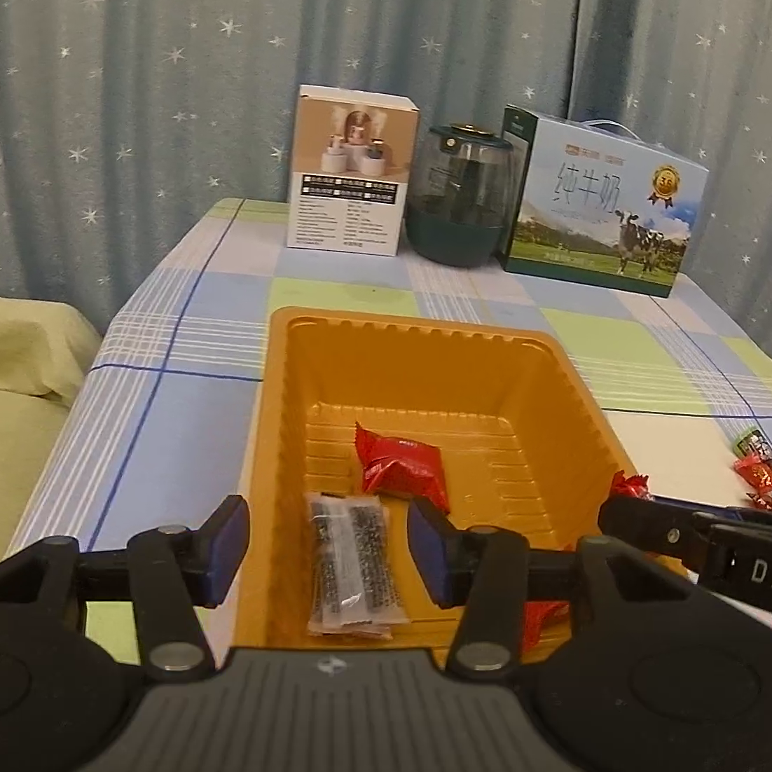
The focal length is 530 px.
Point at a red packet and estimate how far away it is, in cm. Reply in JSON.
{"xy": [404, 466], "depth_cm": 30.0}
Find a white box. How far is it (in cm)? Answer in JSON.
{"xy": [352, 178], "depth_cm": 57.0}
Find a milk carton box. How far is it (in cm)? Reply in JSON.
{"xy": [604, 217], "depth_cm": 58.7}
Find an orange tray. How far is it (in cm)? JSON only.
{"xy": [401, 326], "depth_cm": 36.5}
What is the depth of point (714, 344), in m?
0.55
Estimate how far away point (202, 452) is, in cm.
33.8
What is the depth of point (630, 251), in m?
0.61
